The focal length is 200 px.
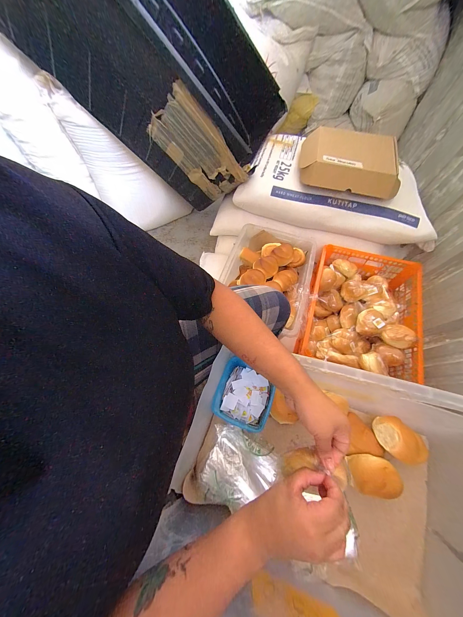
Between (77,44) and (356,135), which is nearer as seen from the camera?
(77,44)

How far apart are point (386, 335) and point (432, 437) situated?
292mm

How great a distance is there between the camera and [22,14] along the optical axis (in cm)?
52.1

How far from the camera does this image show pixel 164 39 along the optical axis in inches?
18.35

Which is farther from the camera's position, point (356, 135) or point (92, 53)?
point (356, 135)

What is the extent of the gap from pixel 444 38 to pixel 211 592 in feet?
5.952

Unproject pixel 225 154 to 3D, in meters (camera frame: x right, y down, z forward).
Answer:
(-0.020, -0.492, 0.646)

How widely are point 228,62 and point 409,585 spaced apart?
149.6 cm

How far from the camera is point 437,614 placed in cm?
31.4

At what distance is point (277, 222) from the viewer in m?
0.814

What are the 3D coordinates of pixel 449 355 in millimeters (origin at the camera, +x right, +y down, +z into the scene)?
(616, 133, 571)

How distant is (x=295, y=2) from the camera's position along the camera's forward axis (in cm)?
85.4

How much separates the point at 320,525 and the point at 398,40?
5.607 ft

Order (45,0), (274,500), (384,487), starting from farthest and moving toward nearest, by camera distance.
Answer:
1. (45,0)
2. (384,487)
3. (274,500)

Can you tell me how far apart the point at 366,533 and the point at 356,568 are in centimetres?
5.3

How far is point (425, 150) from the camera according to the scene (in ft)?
2.881

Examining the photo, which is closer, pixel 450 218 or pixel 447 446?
pixel 447 446

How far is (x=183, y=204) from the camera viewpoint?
1046mm

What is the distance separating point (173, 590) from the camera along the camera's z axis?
21.0 cm

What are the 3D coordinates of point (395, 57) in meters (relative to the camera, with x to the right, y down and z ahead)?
(0.760, -1.167, 0.939)

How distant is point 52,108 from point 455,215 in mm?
1483

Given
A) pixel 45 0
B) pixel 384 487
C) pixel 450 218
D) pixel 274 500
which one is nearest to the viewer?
pixel 274 500

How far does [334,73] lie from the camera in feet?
3.357
